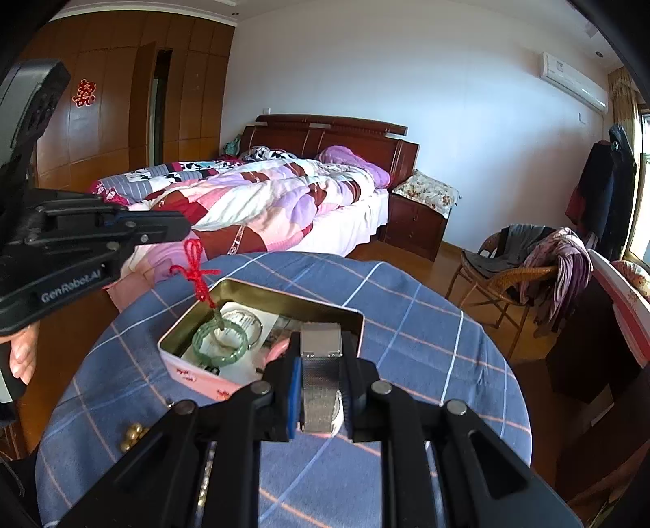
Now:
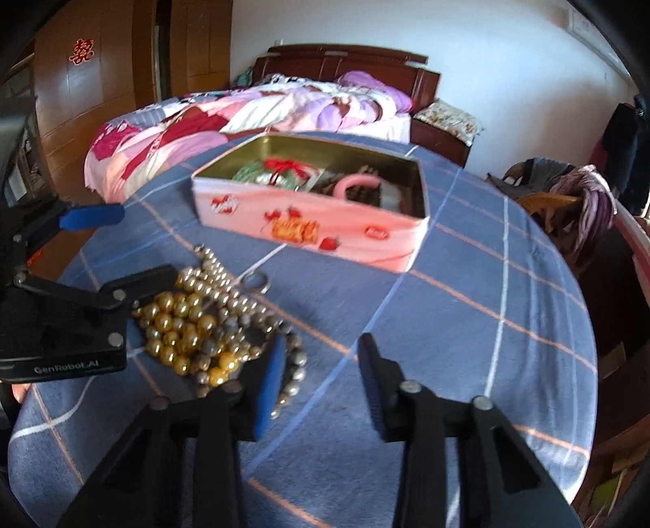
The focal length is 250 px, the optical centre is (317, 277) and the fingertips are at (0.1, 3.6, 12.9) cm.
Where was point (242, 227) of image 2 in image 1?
[203, 391]
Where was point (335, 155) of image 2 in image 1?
[287, 302]
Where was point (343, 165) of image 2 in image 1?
[295, 311]
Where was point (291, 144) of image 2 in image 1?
[249, 288]
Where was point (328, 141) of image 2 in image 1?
[279, 292]
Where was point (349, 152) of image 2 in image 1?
[298, 302]
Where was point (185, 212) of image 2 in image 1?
[157, 361]
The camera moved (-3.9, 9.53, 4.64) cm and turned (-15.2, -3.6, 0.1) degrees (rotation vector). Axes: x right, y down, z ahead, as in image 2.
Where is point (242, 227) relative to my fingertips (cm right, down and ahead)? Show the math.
In image 1: (203, 391)
Lens distortion: too large to triangulate
Depth by eye ≈ 19.6 cm
Right of the camera ≈ -6.1 cm
Down from the camera ≈ -4.1 cm
Offset = (right, down, depth) − fingertips = (-6.1, -4.1, 19.6) − (0.1, 3.6, 12.9) = (-6.2, -7.7, 6.7) cm
Would closing now pinch that exact spot? no
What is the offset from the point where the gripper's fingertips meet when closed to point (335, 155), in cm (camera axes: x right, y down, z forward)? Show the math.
In image 1: (287, 302)
Lens distortion: too large to triangulate
Depth by eye ≈ 27.3 cm
Right of the camera ≈ 2.2 cm
Down from the camera ≈ -14.6 cm
Offset = (right, down, depth) − fingertips = (2.2, -14.6, 27.3) − (0.1, 3.6, 12.9) = (2.1, -18.2, 14.4) cm
Would closing now pinch that exact spot? no
